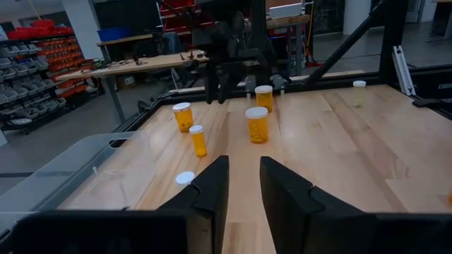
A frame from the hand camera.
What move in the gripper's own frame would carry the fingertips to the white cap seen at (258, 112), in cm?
5.0 cm right, then 7.0 cm down, then 34.8 cm forward

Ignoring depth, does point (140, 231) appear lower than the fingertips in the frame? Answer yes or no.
Yes

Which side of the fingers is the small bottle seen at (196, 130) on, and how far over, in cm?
7.0 cm left

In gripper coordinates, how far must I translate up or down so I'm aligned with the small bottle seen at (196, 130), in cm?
9.5 cm down

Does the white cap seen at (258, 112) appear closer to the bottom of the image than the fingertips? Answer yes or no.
No

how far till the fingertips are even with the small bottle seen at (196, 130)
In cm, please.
Approx. 31.0 cm

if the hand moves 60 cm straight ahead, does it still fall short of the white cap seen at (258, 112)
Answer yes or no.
No

